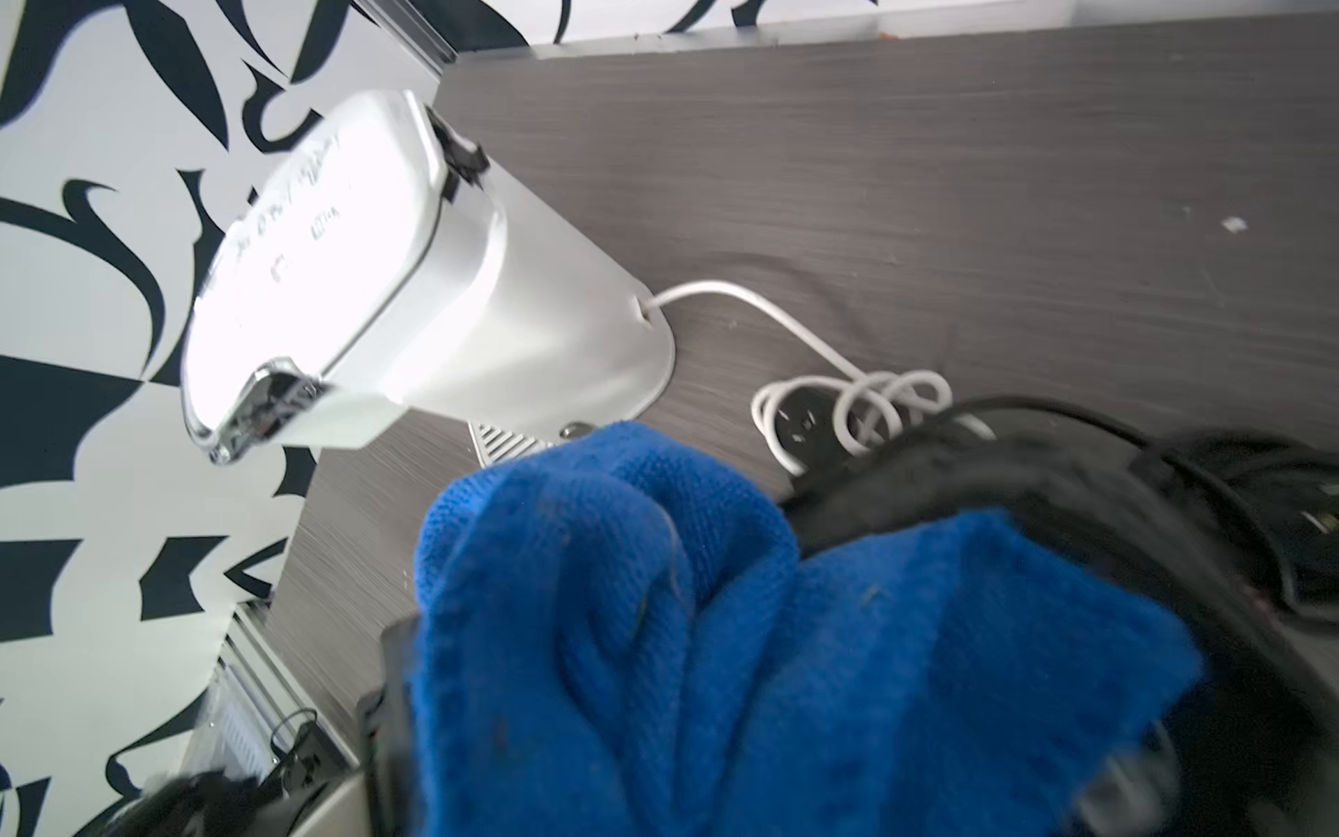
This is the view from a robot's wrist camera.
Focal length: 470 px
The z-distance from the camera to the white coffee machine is 186 millimeters.
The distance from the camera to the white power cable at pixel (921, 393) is 286 millimeters.
